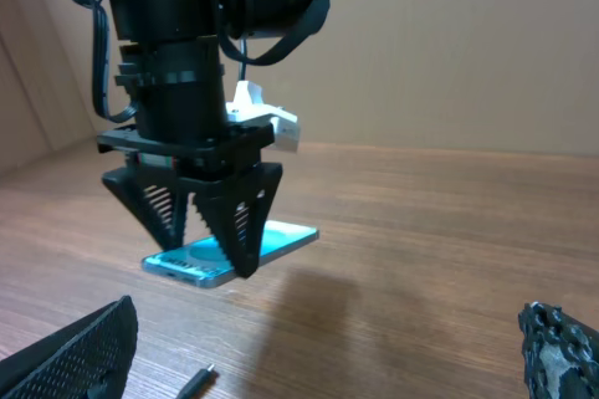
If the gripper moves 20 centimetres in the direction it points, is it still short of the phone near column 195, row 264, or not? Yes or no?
no
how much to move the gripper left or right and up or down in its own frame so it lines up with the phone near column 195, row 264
left: 9.2 centimetres; down: 9.6 centimetres
